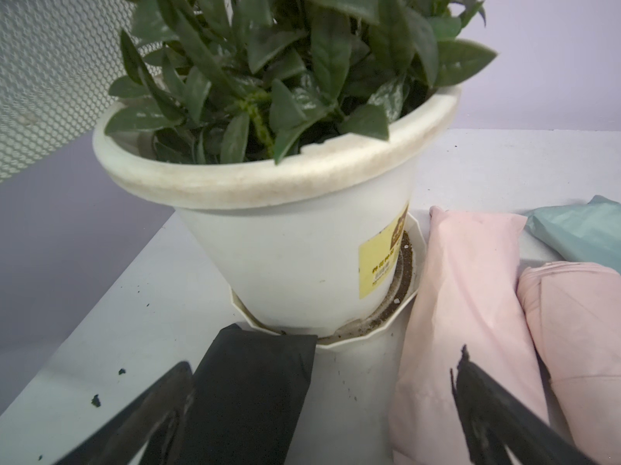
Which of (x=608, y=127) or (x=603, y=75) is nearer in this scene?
(x=603, y=75)

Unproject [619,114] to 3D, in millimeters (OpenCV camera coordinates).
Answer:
(407, -146, 312)

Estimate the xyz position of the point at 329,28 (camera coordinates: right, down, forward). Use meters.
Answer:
(0.005, -0.051, 0.069)

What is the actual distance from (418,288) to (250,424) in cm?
12.1

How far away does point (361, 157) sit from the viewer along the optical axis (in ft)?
0.240

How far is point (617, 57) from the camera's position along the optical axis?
28.1 centimetres

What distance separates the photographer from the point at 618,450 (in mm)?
101

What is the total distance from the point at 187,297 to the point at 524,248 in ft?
0.942

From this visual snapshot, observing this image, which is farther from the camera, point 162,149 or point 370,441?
point 370,441

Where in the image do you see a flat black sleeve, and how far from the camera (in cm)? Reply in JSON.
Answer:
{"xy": [252, 395], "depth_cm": 13.7}

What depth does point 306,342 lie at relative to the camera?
0.148 metres

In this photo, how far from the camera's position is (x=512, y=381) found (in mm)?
126

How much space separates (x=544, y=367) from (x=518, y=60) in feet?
1.149

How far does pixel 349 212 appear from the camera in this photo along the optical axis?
97mm

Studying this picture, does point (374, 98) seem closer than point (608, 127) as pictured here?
Yes

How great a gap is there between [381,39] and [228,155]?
0.183 ft

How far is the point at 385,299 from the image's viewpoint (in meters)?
0.190

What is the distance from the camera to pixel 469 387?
0.272ft
